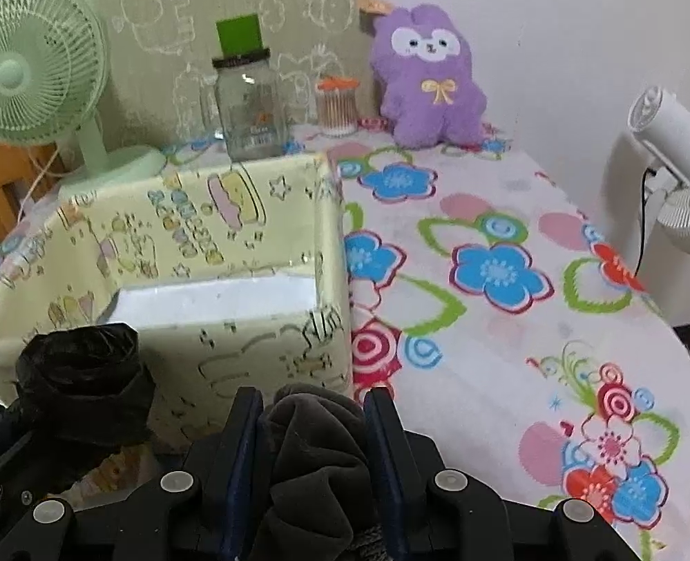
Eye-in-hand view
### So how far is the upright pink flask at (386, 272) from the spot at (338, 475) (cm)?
There isn't an upright pink flask in this view.

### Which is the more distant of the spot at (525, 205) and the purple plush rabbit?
The more distant is the purple plush rabbit.

